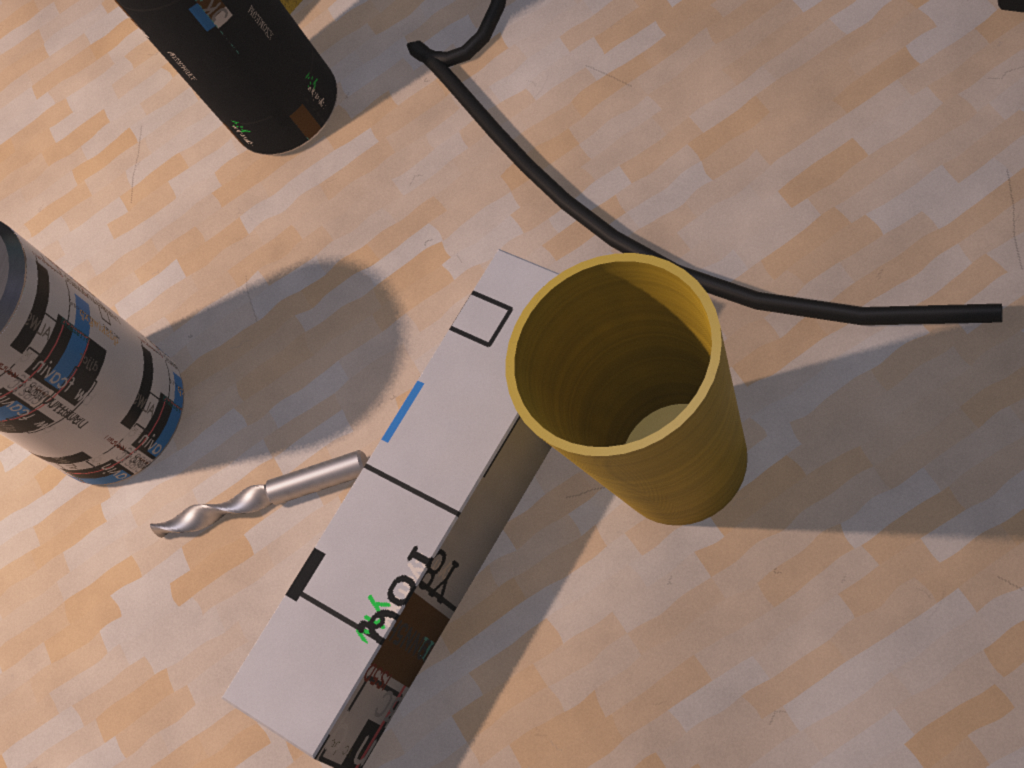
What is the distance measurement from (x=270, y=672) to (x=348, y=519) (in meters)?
0.061

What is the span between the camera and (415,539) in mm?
552

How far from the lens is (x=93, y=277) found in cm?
70.3

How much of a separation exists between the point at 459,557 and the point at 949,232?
8.60 inches

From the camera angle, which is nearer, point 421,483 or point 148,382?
point 421,483

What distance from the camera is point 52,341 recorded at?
571 mm

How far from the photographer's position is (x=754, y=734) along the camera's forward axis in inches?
20.56

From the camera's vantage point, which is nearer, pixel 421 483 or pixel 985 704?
pixel 985 704

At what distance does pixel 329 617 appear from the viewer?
0.550 m

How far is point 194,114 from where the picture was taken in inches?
28.50

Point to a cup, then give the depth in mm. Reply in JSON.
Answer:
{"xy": [631, 381], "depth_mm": 559}

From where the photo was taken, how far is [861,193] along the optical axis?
1.943 feet

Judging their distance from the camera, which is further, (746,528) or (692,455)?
(746,528)

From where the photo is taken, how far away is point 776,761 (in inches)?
20.32

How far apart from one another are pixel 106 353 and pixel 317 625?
141mm

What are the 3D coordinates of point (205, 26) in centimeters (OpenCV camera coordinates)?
(-12.2, -14.2, 61.2)

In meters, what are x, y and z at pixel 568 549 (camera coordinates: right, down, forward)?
(0.021, 0.062, 0.572)

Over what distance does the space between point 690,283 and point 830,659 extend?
14.1 cm
